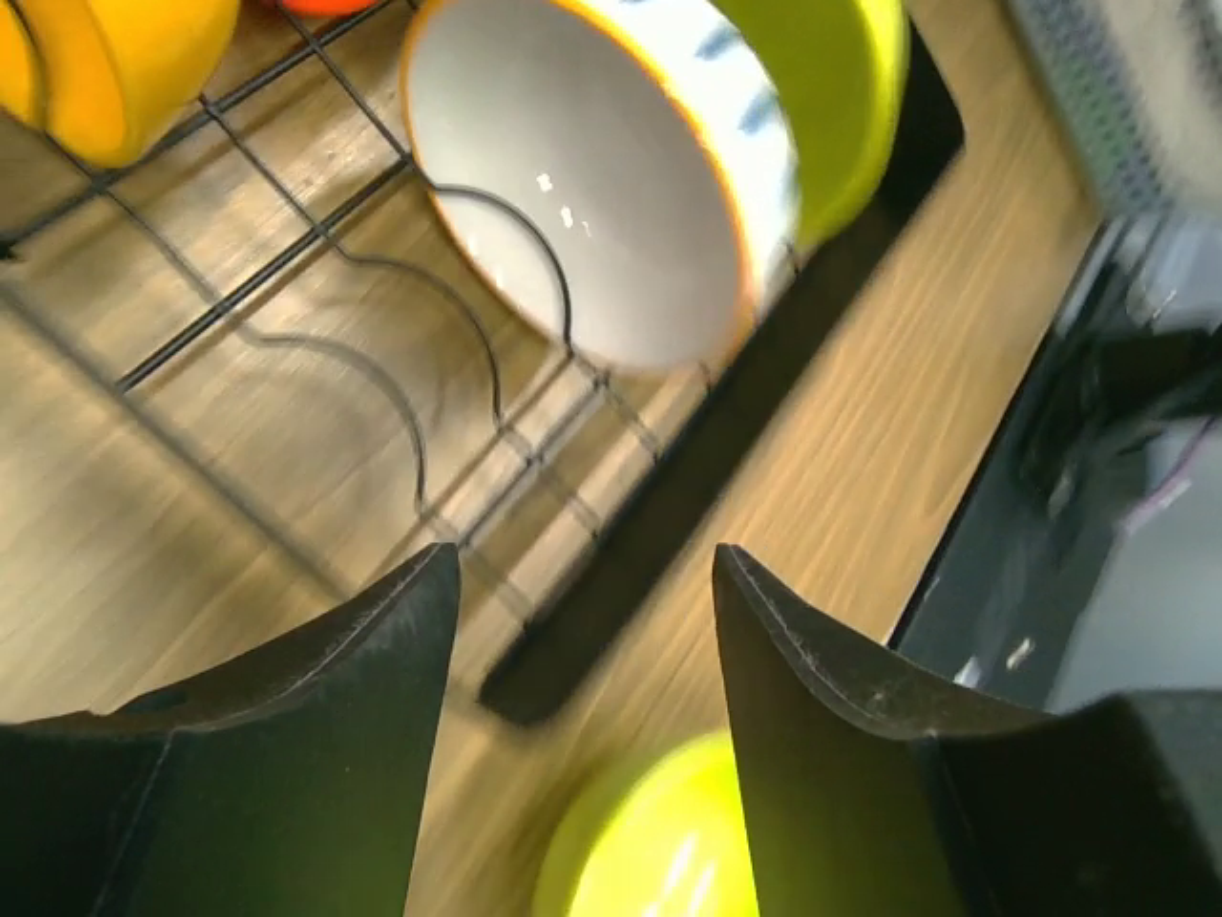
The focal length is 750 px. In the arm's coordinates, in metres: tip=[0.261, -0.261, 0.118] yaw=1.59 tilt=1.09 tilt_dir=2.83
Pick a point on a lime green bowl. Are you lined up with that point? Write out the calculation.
Lime green bowl: pixel (652, 841)
Going straight down, the gripper lands at: (423, 560)
Offset right in the picture ≈ 0.070 m
Offset up in the picture ≈ -0.091 m
Picture right, in the arm's axes = (cos(yaw), sin(yaw)) = (cos(1.59), sin(1.59)) = (-0.019, 1.000)
Picture up, in the arm's axes = (-sin(yaw), cos(yaw)) = (-1.000, -0.019)
Move = offset right * picture right + offset up * picture up = 0.070 * (-0.019, 1.000) + (-0.091) * (-1.000, -0.019) = (0.090, 0.072) m
Target = tip + move = (0.261, -0.261) + (0.090, 0.072) = (0.351, -0.189) m
Length of the move = sqrt(0.090^2 + 0.072^2) = 0.115 m
Lined up (within 0.02 m)? 0.115 >= 0.02, so no
